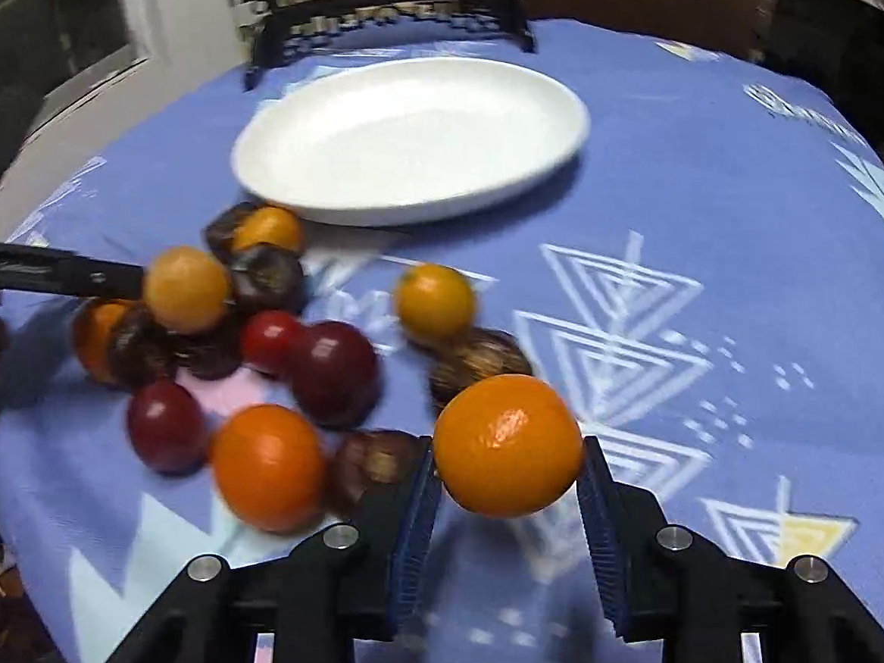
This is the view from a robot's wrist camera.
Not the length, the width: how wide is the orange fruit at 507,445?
It measures about 1.3in.

